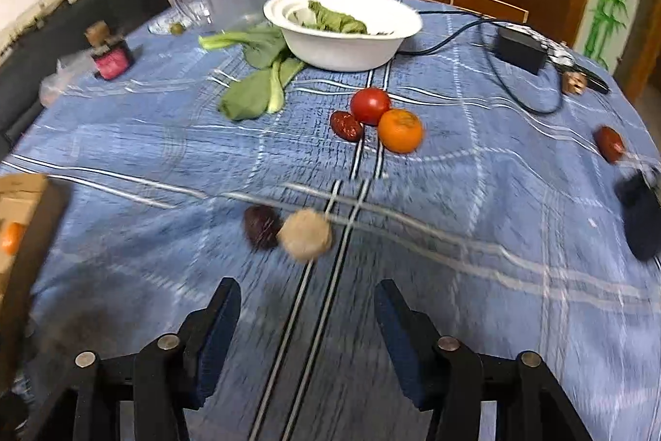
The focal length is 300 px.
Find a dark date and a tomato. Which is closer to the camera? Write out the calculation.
Dark date: at (261, 227), depth: about 16.5 cm
Tomato: at (371, 106), depth: about 20.5 cm
Comparison: 16.5 < 20.5
Closer: dark date
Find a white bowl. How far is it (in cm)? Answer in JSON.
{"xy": [388, 40], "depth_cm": 20.6}
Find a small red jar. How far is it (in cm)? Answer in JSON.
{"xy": [110, 59], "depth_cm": 32.0}
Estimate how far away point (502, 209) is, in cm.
15.3
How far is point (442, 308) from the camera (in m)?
0.140
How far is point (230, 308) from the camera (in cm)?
10.1
